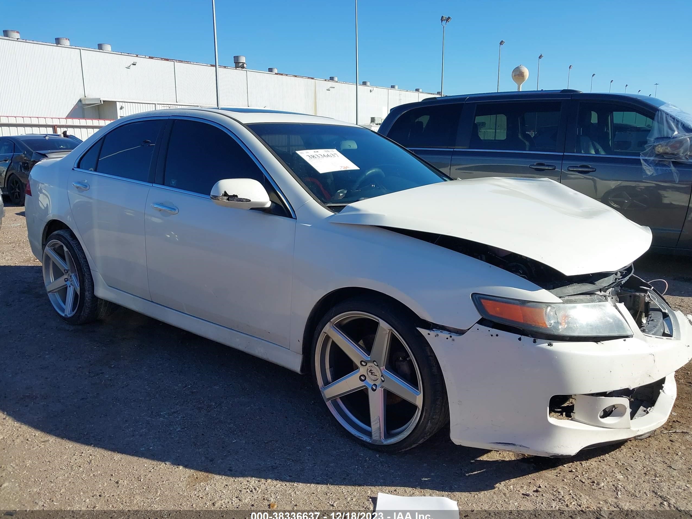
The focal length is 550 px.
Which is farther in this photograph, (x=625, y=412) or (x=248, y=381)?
(x=248, y=381)

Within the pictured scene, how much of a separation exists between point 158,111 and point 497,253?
2.69m

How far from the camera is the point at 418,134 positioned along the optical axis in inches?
272

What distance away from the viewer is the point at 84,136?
99.6 ft

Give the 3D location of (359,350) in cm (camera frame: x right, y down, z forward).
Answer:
(7, 44, 266)

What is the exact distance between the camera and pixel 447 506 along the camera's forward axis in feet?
7.43

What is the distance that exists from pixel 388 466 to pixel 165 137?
8.38ft

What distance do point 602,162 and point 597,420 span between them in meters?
4.13

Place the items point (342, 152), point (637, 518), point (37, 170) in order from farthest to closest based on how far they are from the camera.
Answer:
1. point (37, 170)
2. point (342, 152)
3. point (637, 518)

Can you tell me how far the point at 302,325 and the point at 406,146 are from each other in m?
4.61

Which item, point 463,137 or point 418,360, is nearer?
point 418,360

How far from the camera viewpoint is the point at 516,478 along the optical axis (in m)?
2.46

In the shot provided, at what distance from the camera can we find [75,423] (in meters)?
3.02

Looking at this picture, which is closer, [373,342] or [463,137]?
[373,342]

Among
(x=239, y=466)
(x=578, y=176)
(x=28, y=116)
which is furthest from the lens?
(x=28, y=116)

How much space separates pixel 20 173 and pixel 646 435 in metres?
12.5

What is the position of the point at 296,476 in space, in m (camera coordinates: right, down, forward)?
(-0.23, 1.00, 2.52)

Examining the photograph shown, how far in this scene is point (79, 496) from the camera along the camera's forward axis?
2409mm

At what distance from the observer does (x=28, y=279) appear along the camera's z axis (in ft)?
19.1

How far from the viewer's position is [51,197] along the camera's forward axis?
4430 millimetres

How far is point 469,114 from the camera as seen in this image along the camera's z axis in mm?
6540

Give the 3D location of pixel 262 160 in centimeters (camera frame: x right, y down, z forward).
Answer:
(-47, -56, 310)

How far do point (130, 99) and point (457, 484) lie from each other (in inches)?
1639
